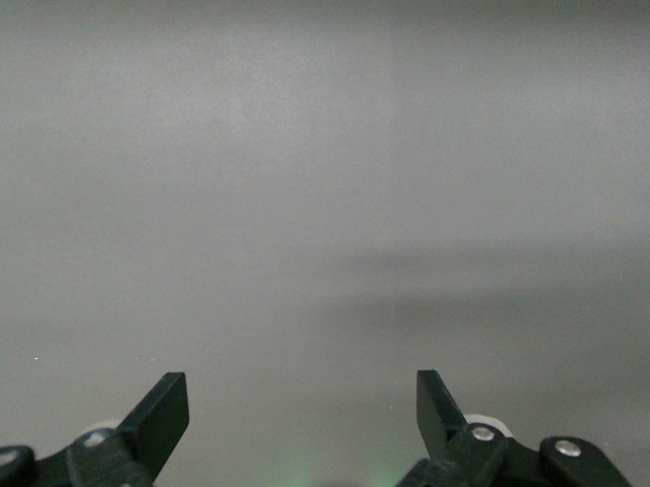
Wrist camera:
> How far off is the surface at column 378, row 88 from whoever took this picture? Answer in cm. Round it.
Around 53 centimeters.
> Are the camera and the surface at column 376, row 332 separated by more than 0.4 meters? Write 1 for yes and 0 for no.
1
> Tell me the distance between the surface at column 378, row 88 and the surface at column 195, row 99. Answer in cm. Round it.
They're about 25 centimeters apart.
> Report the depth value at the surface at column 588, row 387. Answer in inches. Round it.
It's about 24 inches away.
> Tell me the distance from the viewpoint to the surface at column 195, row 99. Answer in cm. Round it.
That's 53 centimeters.
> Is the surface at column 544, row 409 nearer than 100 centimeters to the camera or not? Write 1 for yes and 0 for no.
1
